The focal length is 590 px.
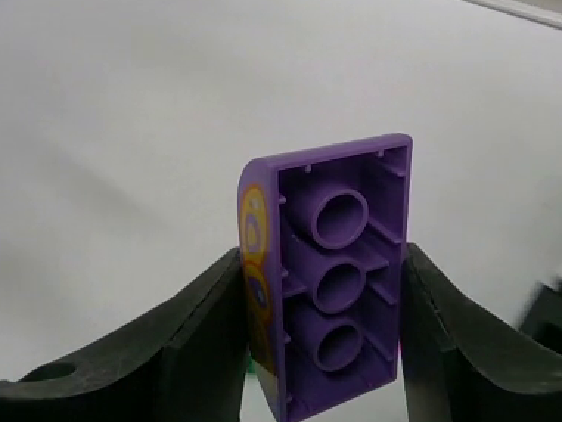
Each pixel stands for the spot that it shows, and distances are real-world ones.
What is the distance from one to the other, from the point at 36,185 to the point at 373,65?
366 mm

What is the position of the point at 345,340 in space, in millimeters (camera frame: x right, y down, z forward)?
(15, 29, 132)

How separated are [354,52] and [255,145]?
0.410ft

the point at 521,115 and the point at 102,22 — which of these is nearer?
the point at 521,115

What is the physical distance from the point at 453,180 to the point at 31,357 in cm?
39.5

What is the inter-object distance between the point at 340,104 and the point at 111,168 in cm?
23.8

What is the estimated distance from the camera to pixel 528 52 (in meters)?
0.458

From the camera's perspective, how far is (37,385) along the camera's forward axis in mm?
69

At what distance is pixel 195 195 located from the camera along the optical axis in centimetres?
53.8

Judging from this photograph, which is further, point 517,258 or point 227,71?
point 227,71

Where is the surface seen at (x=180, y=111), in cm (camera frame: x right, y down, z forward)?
(-9.8, -9.9, 58.6)

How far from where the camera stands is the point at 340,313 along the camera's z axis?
5.11 inches

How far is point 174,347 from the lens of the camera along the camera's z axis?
8.7cm

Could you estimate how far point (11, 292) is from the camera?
58.2 centimetres

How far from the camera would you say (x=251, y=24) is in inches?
23.42

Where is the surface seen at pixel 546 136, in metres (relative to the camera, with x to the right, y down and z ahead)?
(0.203, -0.057, 0.424)

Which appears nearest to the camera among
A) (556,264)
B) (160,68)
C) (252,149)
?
(556,264)

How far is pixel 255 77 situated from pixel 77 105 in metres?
0.213

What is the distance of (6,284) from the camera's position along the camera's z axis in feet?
1.932

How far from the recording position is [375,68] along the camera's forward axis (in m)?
0.513

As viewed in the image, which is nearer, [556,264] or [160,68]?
[556,264]

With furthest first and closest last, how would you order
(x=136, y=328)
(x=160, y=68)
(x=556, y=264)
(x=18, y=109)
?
(x=18, y=109)
(x=160, y=68)
(x=556, y=264)
(x=136, y=328)

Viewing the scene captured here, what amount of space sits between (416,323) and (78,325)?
49.2cm
